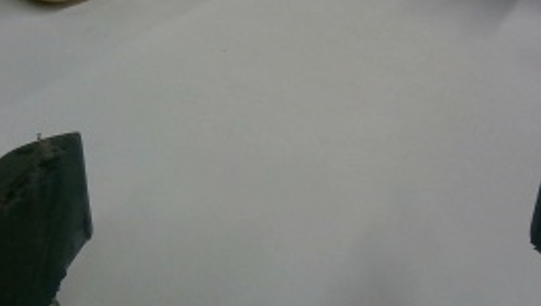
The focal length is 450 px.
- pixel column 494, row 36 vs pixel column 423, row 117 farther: pixel column 494, row 36
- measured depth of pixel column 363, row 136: 208 millimetres
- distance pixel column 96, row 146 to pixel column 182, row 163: 36 millimetres
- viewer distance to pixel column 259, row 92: 219 millimetres
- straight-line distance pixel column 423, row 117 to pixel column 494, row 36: 113 millimetres
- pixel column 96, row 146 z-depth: 182 millimetres
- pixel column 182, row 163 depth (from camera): 182 millimetres
